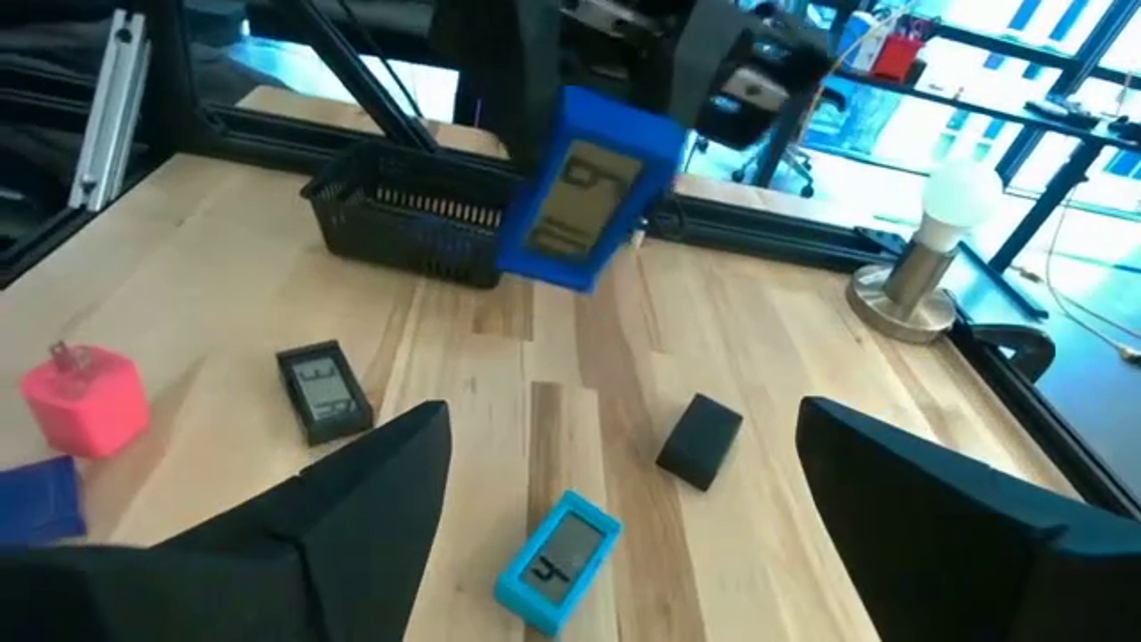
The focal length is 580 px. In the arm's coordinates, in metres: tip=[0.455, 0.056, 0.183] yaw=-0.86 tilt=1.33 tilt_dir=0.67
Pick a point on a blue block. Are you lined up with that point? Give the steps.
Blue block: at (585, 184)
Going straight down, the gripper lands: below the picture
Gap right in the picture ~ -0.014 m
Gap up in the picture ~ 0.065 m
Picture right, in the arm's axes = (cos(yaw), sin(yaw)) = (cos(-0.86), sin(-0.86)) = (0.652, -0.758)
Picture up, in the arm's axes = (-sin(yaw), cos(yaw)) = (0.758, 0.652)
Move = gap right * picture right + gap up * picture up = -0.014 * (0.652, -0.758) + 0.065 * (0.758, 0.652) = (0.040, 0.053) m
Goal = tip + move = (0.455, 0.056) + (0.040, 0.053) = (0.495, 0.109) m
Length of the move = sqrt(0.040**2 + 0.053**2) = 0.066 m
Lined up (within 0.02 m)? 0.066 >= 0.02, so no
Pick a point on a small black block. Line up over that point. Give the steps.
Small black block: at (701, 439)
Going straight down, the gripper lands: below the picture
Gap right in the picture ~ 0.095 m
Gap up in the picture ~ 0.172 m
Picture right, in the arm's axes = (cos(yaw), sin(yaw)) = (cos(-0.86), sin(-0.86)) = (0.652, -0.758)
Picture up, in the arm's axes = (-sin(yaw), cos(yaw)) = (0.758, 0.652)
Move = gap right * picture right + gap up * picture up = 0.095 * (0.652, -0.758) + 0.172 * (0.758, 0.652) = (0.192, 0.040) m
Goal = tip + move = (0.455, 0.056) + (0.192, 0.040) = (0.647, 0.096) m
Length of the move = sqrt(0.192**2 + 0.040**2) = 0.196 m
Lined up before the move (within 0.02 m)? 0.196 >= 0.02, so no
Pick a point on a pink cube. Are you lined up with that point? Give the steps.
Pink cube: at (84, 400)
Going straight down, the gripper lands: below the picture
Gap right in the picture ~ -0.210 m
Gap up in the picture ~ 0.108 m
Picture right, in the arm's axes = (cos(yaw), sin(yaw)) = (cos(-0.86), sin(-0.86)) = (0.652, -0.758)
Picture up, in the arm's axes = (-sin(yaw), cos(yaw)) = (0.758, 0.652)
Move = gap right * picture right + gap up * picture up = -0.210 * (0.652, -0.758) + 0.108 * (0.758, 0.652) = (-0.055, 0.230) m
Goal = tip + move = (0.455, 0.056) + (-0.055, 0.230) = (0.400, 0.286) m
Length of the move = sqrt((-0.055)**2 + 0.230**2) = 0.236 m
Lined up (within 0.02 m)? 0.236 >= 0.02, so no
